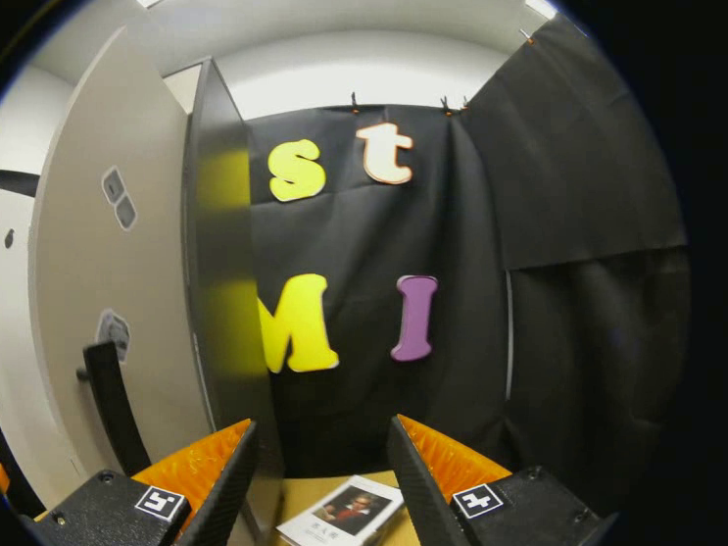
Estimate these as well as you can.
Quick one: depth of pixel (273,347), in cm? 92.5 cm
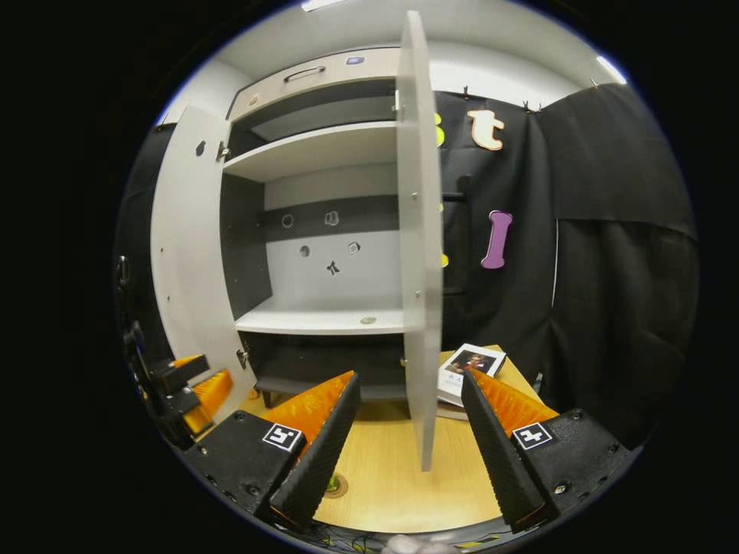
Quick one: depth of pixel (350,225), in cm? 71.9 cm
